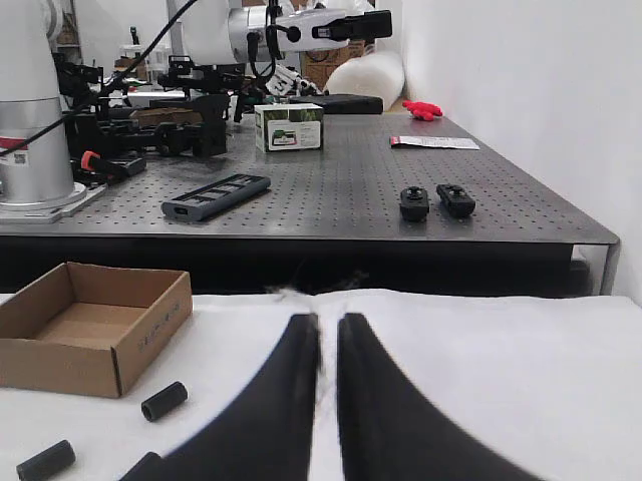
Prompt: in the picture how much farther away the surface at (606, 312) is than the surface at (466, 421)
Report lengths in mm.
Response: 166 millimetres

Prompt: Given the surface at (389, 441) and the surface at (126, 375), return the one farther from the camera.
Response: The surface at (126, 375)

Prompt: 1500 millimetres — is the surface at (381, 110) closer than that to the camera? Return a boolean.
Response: False

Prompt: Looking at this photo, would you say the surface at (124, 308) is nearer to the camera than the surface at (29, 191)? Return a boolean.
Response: True

